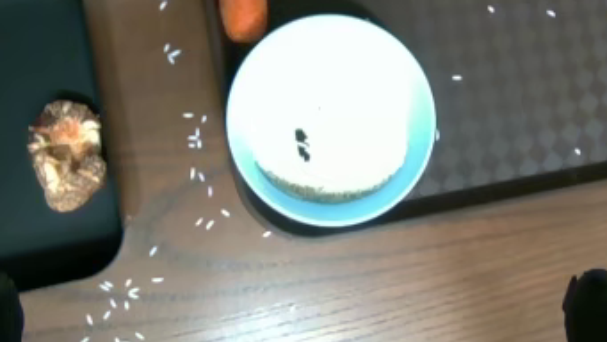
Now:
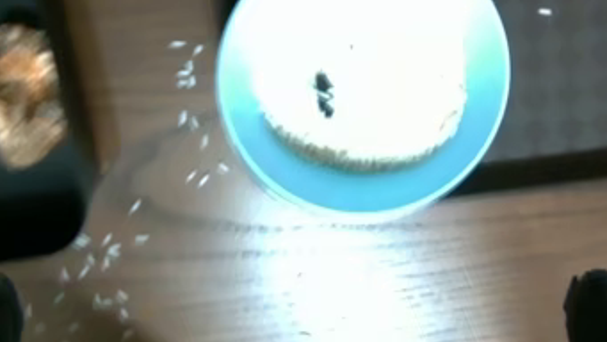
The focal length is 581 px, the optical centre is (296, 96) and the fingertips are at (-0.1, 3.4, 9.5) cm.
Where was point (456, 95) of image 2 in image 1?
[400, 135]
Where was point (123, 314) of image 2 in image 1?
out of view
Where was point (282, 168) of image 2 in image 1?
[275, 197]
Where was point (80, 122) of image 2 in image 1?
[113, 177]
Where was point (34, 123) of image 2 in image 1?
[79, 174]
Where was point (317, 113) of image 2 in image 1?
[298, 158]
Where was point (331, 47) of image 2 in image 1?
[306, 107]
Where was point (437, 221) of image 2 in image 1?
[398, 249]
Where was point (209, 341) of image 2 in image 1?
out of view
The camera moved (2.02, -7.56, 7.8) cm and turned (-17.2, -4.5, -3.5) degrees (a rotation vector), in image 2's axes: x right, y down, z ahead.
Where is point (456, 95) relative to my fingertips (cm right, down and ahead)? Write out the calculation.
Match in image 1: (400, 135)
Lens distortion: small
Without the rotation = (400, 135) rotated by (17.2, 4.5, 3.5) degrees = (454, -35)
Shift in y = -35 − 95 = -130 px
Pixels from centre = -35 − 96 = -131 px
Depth = (focal length × move down − pixels from centre × move ahead) ÷ shift = (581 × (-7.56) − (-131) × 7.8) ÷ (-130) = (-4392.36 − (-1021.8)) ÷ (-130) = -3370.56 ÷ (-130) = 25.9 cm
Right of the camera = (x − centre x) × depth ÷ focal length = (456 − 296) × 25.9 ÷ 581 = 7.1 cm
Down from the camera = (y − centre y) × depth ÷ focal length = (95 − 96) × 25.9 ÷ 581 = 0.0 cm
From the fingertips = (right, down, depth) − fingertips = (7.1, 0.0, 25.9) − (-0.1, 3.4, 9.5) = (7.2, -3.4, 16.4) cm
Would the fingertips close on that exact spot? no
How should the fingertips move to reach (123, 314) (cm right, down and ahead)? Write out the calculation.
Match in image 1: out of view, so can't triangulate
Depth by eye ≈ 30.7 cm
Right of the camera = (x − centre x) × depth ÷ focal length = (123 − 296) × 30.7 ÷ 581 = -9.1 cm
Down from the camera = (y − centre y) × depth ÷ focal length = (314 − 96) × 30.7 ÷ 581 = 11.5 cm
From the fingertips = (right, down, depth) − fingertips = (-9.1, 11.5, 30.7) − (-0.1, 3.4, 9.5) = (-9.0, 8.1, 21.2) cm
Would the fingertips close on that exact spot? no
